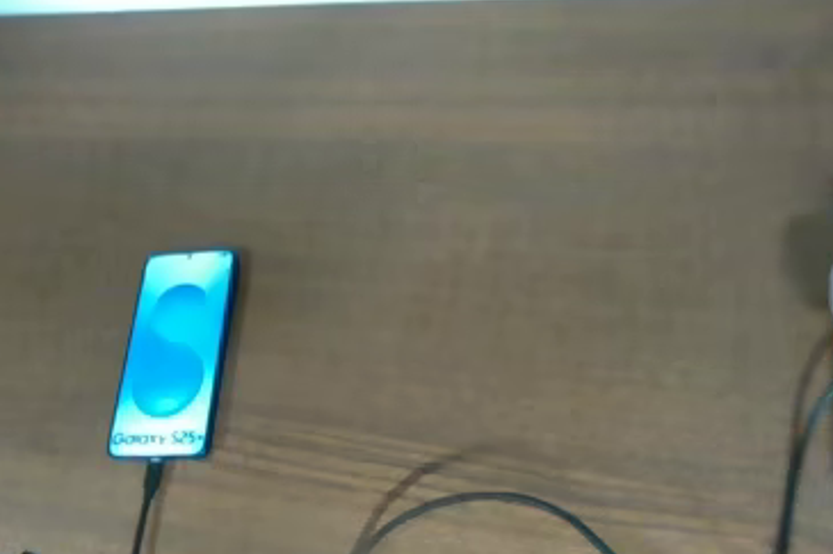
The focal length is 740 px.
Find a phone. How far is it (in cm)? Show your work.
Pixel: (188, 279)
Edges: (157, 457), (191, 252)
Apparent span = sqrt((191 - 157)**2 + (457 - 252)**2) = 208 px
Physical span ~ 15.5 cm
Depth = focal length * physical span / apparent span = 740 * 15.5 / 208 = 55.1 cm
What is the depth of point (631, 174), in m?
0.532
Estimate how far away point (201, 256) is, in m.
0.558
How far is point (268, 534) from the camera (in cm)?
47.3
